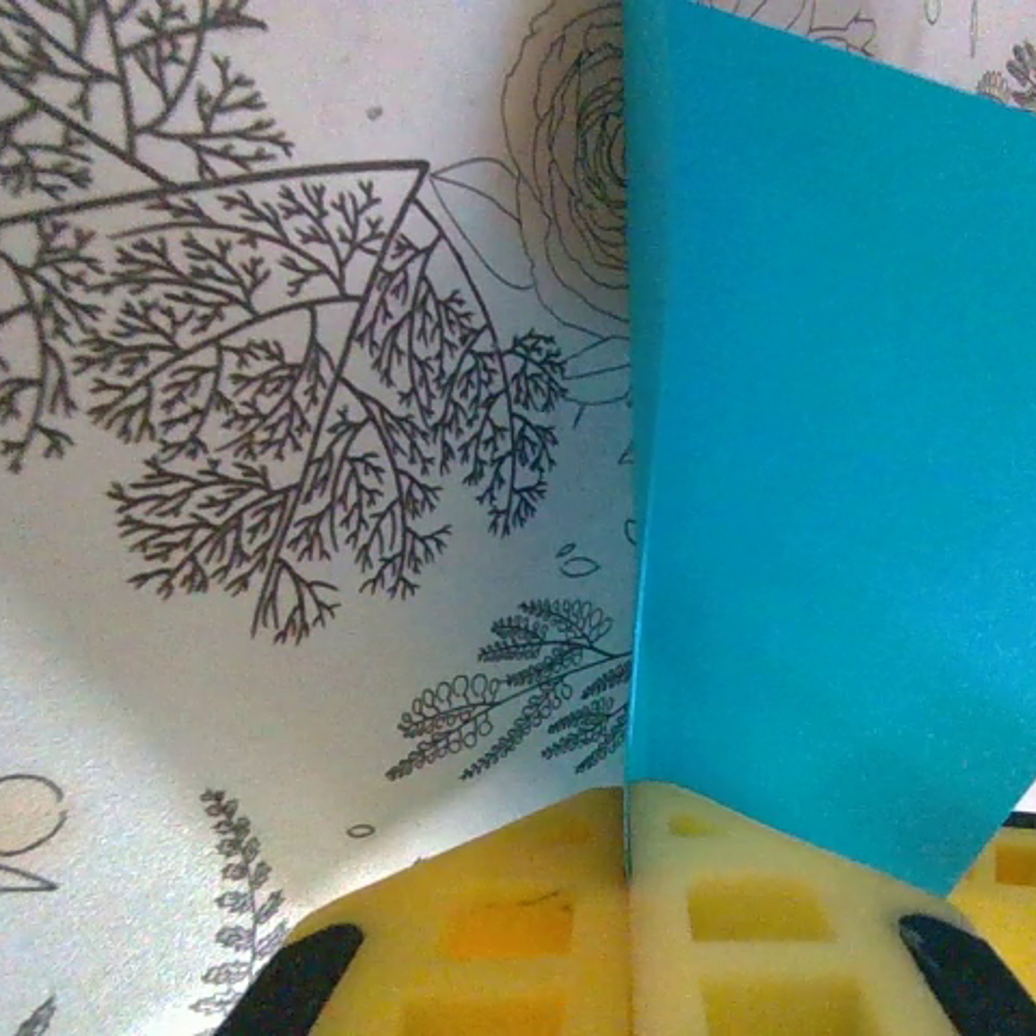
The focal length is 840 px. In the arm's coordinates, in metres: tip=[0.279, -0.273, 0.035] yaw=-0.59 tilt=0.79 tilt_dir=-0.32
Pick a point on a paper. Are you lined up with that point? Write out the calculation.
Paper: pixel (888, 475)
Spot straight below the gripper: (522, 762)
Offset right in the image ≈ 0.032 m
Offset up in the image ≈ 0.036 m
Image right, in the arm's axes = (cos(yaw), sin(yaw)) = (cos(-0.59), sin(-0.59)) = (0.831, -0.556)
Image up, in the arm's axes = (-sin(yaw), cos(yaw)) = (0.556, 0.831)
Move = offset right × image right + offset up × image up = 0.032 × (0.831, -0.556) + 0.036 × (0.556, 0.831) = (0.047, 0.012) m
Goal = tip + move = (0.279, -0.273) + (0.047, 0.012) = (0.326, -0.261) m
Distance to move = √(0.047² + 0.012²) = 0.049 m
Lined up (within 0.02 m)? 0.049 ≥ 0.02, so no
